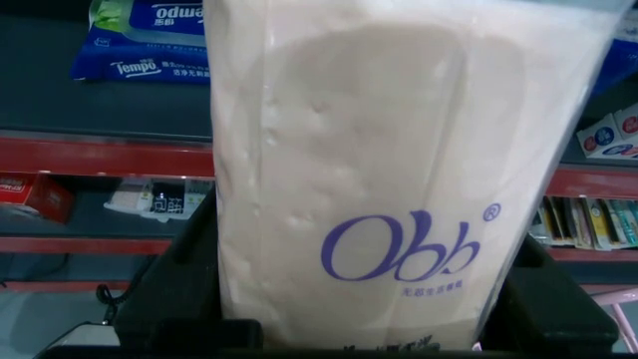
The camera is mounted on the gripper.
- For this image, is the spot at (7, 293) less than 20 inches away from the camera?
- Nope
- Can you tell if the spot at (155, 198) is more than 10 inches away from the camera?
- Yep
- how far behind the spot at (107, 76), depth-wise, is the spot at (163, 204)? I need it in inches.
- Approx. 13.1 inches
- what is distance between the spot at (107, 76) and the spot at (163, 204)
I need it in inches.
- Approx. 15.0 inches
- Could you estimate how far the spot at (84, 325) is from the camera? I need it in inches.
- Approx. 35.3 inches
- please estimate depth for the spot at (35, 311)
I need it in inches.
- Approx. 38.6 inches
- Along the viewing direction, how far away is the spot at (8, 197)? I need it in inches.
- Approx. 21.4 inches
